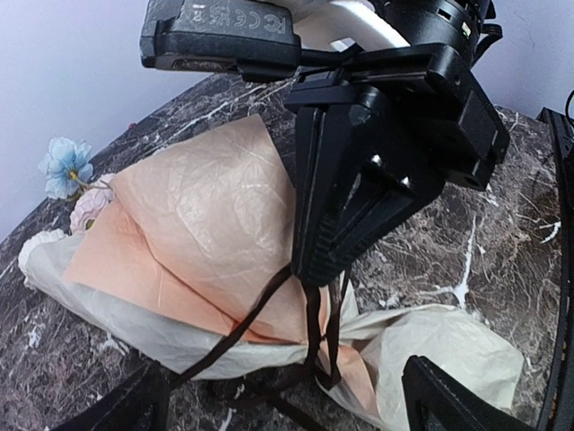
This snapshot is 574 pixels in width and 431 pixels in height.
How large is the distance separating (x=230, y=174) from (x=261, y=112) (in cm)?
34.7

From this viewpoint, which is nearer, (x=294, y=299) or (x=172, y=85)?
(x=294, y=299)

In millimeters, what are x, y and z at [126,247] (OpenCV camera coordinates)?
(-97, 20, 180)

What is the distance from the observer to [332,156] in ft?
0.374

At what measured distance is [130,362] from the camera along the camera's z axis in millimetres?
235

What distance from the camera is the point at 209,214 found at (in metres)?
0.172

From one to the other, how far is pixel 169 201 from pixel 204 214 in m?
0.021

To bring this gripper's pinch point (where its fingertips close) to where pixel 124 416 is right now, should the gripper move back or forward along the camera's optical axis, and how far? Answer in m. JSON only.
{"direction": "back", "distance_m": 0.030}

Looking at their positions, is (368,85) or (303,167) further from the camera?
(303,167)

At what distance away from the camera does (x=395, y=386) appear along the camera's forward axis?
139mm

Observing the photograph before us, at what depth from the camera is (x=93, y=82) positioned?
1.507ft

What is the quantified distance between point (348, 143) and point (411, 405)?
0.095 metres

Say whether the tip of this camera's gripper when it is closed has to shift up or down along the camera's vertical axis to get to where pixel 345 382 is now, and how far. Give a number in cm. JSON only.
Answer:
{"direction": "down", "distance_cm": 4.1}

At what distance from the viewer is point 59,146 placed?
25.6 centimetres

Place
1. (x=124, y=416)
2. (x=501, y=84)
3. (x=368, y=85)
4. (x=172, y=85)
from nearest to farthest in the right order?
1. (x=124, y=416)
2. (x=368, y=85)
3. (x=501, y=84)
4. (x=172, y=85)

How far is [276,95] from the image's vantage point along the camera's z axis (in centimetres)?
52.6

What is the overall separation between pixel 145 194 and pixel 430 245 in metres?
0.255

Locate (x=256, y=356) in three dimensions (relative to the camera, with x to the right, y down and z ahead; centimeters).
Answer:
(-1.5, 8.9, 18.2)

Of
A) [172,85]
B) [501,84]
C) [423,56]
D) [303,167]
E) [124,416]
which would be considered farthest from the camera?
[172,85]

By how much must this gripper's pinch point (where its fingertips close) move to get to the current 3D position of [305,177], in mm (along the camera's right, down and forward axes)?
(9, -71, 39)

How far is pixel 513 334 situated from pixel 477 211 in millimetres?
145

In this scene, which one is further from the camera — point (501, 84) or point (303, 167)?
point (501, 84)

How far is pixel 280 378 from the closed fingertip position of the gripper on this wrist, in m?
0.143

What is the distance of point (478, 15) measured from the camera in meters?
0.108

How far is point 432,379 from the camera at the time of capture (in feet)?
0.239

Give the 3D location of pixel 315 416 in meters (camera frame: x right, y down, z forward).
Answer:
(0.026, 0.146, 0.193)

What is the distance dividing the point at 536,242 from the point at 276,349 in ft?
0.972
